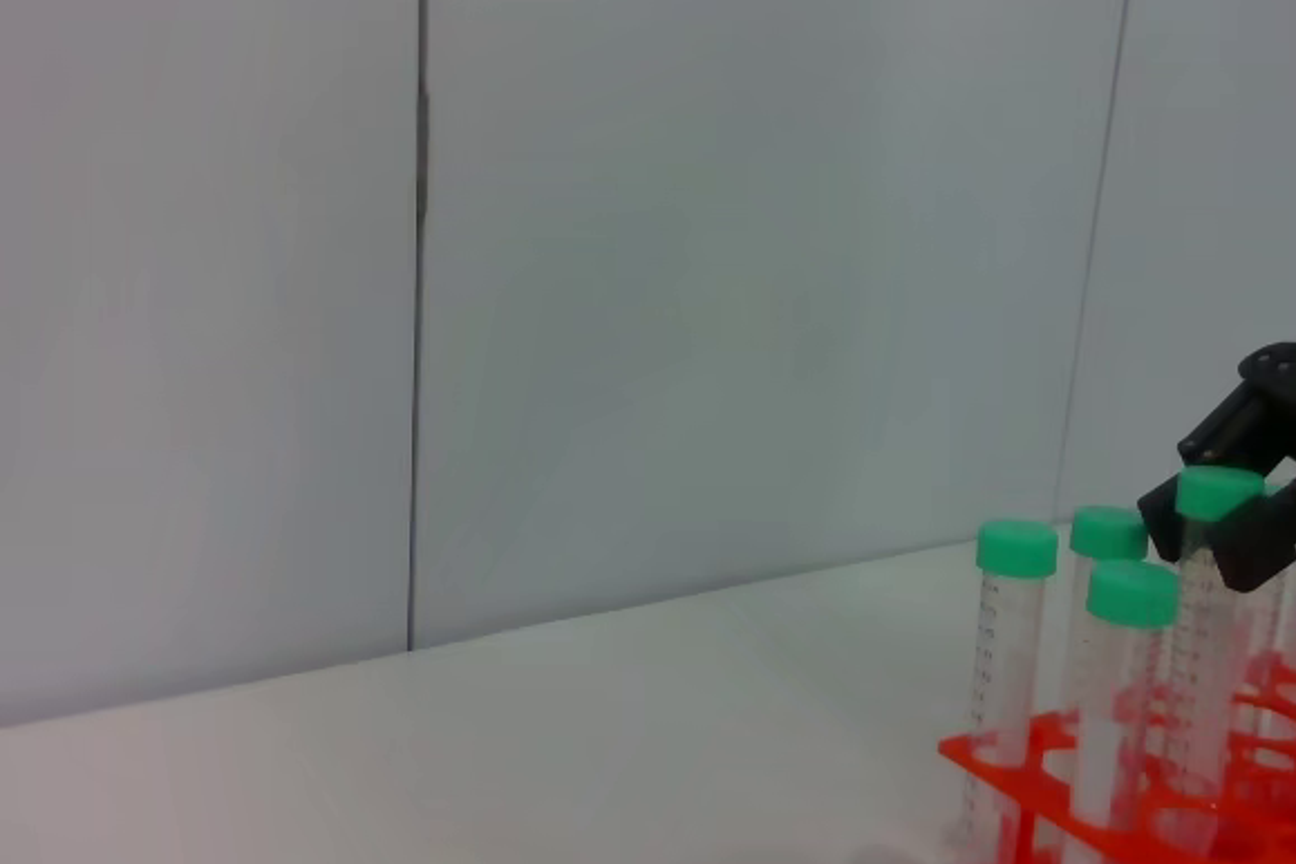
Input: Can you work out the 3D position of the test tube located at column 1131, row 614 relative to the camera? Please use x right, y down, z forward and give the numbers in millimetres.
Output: (103, 47, 328)
